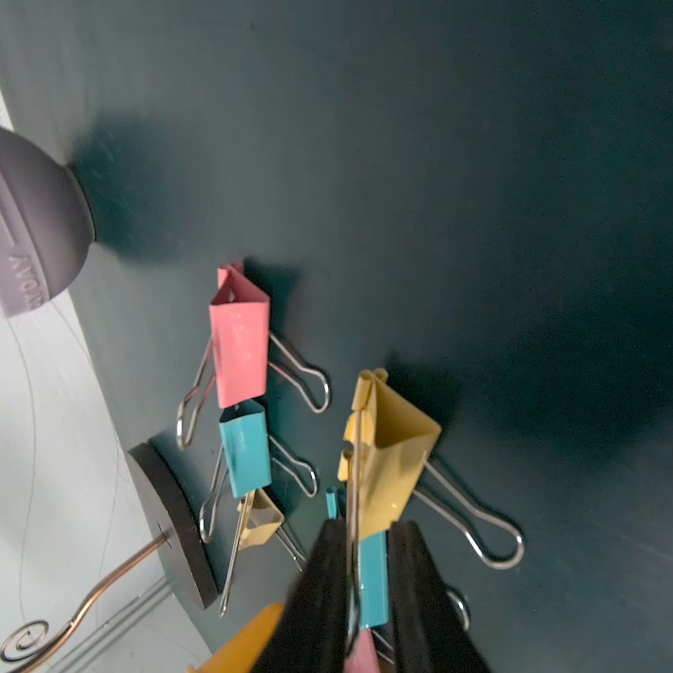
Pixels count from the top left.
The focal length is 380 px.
Moving forward 5.6 inches along where it's aimed, does the hand stay short of the blue clip at (242, 424)? Reply YES or NO. NO
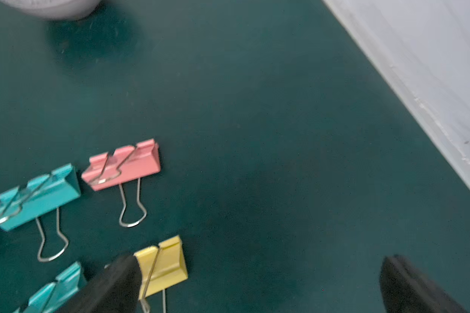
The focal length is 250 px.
Moving forward 2 inches along where it's aimed, does the hand stay short of the pink clip at (134, 162)? Reply YES or NO. YES
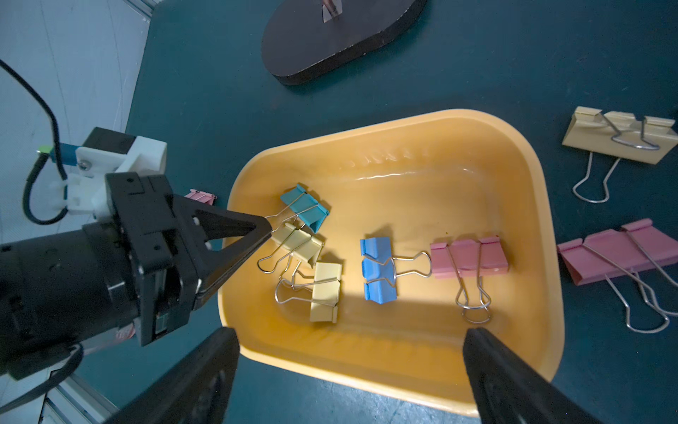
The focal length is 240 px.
Moving forward 20 inches along where it's aimed, does the hand stay short of the blue clip at (297, 199)? Reply YES or NO. NO
